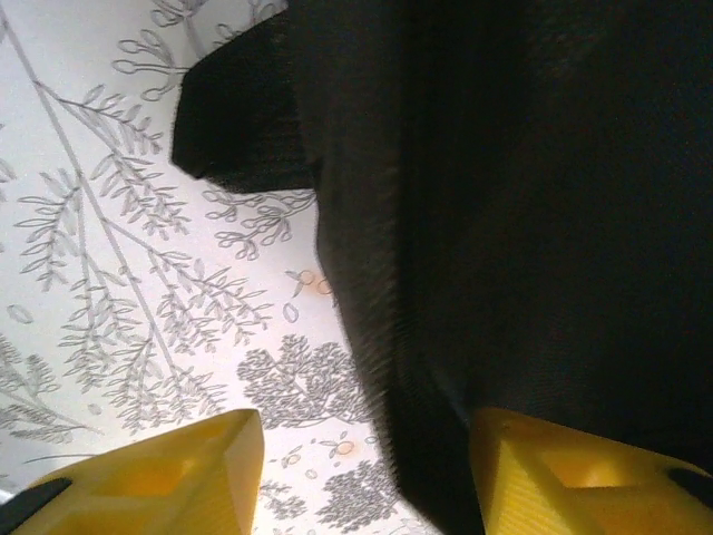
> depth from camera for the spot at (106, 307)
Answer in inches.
6 inches
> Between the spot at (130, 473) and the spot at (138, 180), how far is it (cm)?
9 centimetres
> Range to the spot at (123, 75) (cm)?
12 centimetres
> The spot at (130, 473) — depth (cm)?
7 centimetres
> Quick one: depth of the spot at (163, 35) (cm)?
12 centimetres
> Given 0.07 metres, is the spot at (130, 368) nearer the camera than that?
nope
